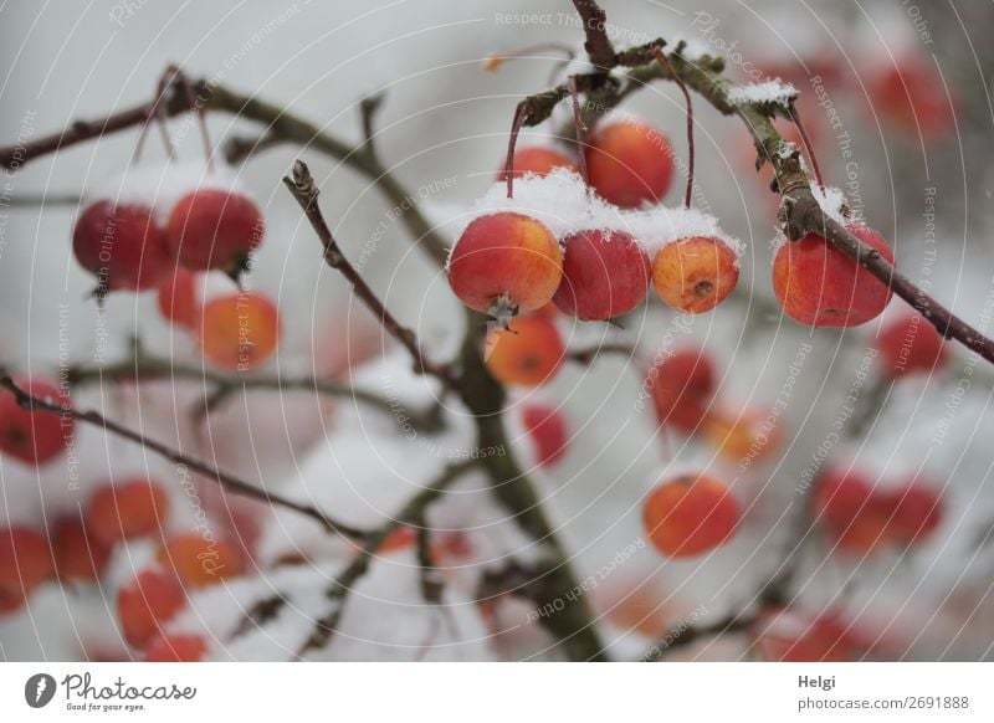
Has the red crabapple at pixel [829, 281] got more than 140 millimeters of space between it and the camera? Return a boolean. True
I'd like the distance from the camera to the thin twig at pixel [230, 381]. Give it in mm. Around 328 millimeters
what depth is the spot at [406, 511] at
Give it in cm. Around 33.1 centimeters
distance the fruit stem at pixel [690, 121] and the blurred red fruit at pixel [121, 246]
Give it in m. Around 0.130 meters
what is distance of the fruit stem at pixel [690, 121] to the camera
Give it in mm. Around 307 millimeters
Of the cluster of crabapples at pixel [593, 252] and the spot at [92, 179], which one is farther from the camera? The spot at [92, 179]
